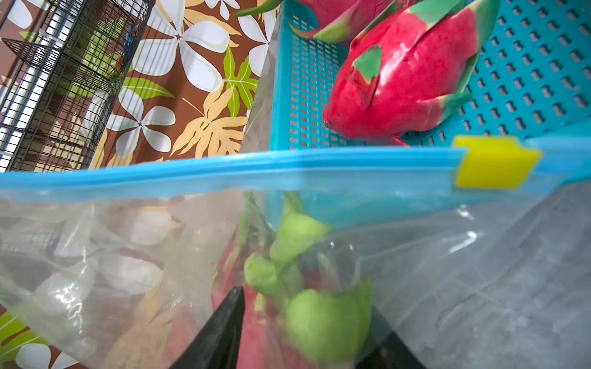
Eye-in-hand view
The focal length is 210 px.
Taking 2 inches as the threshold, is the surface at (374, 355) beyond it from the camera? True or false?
true
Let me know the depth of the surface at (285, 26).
11.2 inches
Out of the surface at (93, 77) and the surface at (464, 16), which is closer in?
the surface at (464, 16)
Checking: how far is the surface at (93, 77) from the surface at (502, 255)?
26.7 inches
